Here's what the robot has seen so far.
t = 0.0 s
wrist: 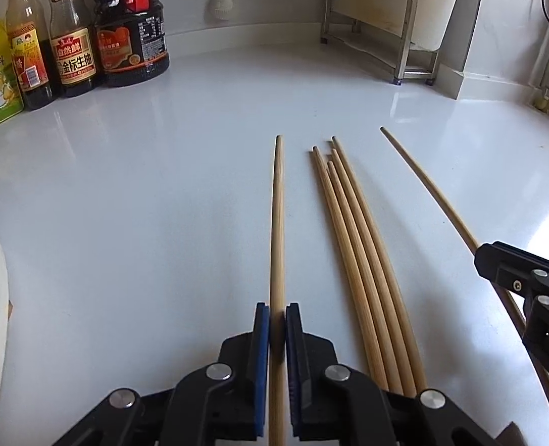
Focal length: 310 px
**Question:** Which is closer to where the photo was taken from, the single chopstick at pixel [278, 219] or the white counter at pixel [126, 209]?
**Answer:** The single chopstick

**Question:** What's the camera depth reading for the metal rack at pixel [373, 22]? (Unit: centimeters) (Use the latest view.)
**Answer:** Approx. 37.2 centimeters

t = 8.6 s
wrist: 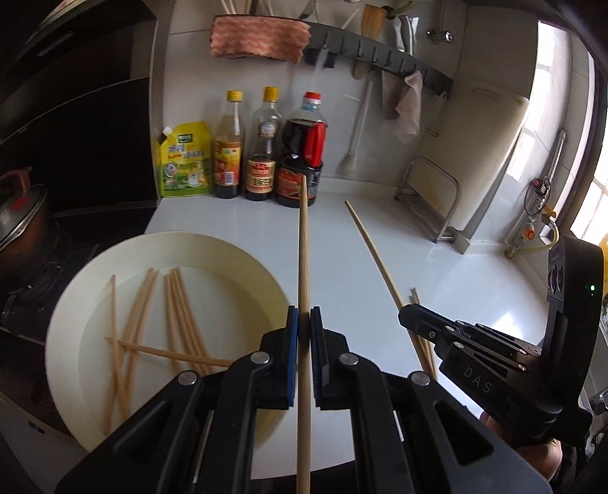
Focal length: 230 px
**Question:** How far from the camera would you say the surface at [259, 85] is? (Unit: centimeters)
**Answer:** Approx. 40.6 centimeters

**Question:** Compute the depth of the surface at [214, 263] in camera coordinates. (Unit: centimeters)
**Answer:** Approx. 29.8 centimeters

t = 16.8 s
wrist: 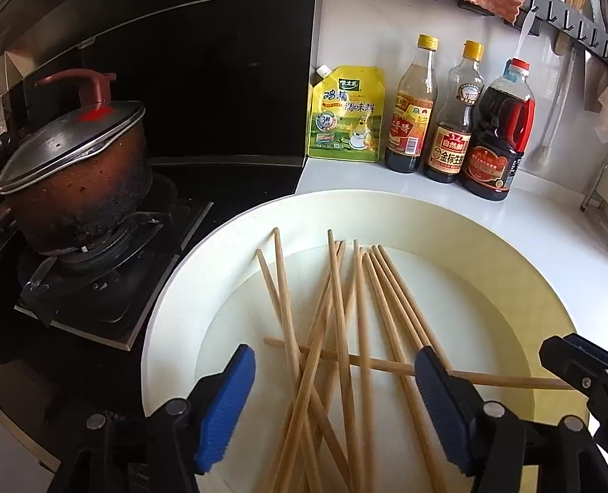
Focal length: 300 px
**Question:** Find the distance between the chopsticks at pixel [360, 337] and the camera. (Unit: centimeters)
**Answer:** Approx. 19.6 centimeters

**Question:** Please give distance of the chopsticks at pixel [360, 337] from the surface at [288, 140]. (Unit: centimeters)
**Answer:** Approx. 36.7 centimeters

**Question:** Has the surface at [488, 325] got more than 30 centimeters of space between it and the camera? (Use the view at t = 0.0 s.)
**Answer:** Nope

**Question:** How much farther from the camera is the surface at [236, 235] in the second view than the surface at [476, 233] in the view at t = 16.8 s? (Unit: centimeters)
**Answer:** 18.6 centimeters

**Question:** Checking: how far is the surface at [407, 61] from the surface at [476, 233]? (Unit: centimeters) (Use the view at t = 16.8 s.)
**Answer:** Approx. 36.0 centimeters

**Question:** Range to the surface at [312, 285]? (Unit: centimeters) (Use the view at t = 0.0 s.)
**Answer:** Approx. 16.5 centimeters

